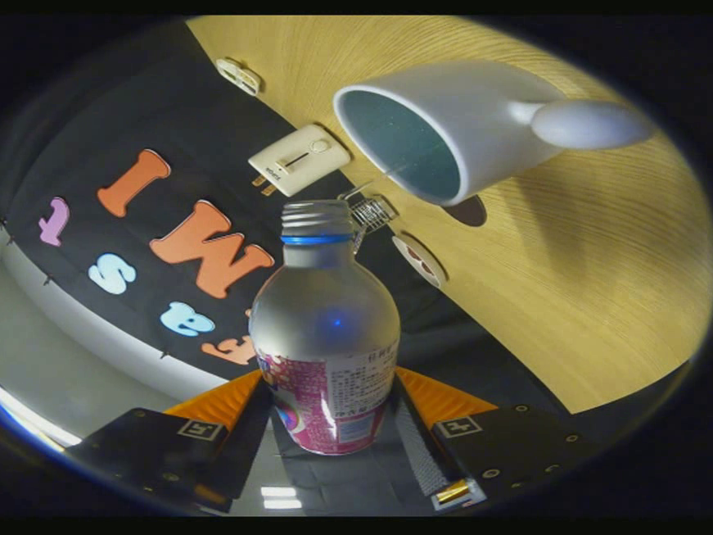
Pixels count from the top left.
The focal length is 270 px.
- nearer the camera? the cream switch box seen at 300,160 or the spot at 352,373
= spot at 352,373
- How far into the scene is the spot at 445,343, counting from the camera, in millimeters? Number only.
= 1308
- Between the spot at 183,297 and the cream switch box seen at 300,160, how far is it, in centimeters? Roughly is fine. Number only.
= 83
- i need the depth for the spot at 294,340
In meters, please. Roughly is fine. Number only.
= 0.09
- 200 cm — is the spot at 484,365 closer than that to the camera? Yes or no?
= Yes
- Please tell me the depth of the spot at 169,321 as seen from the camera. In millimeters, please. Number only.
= 945
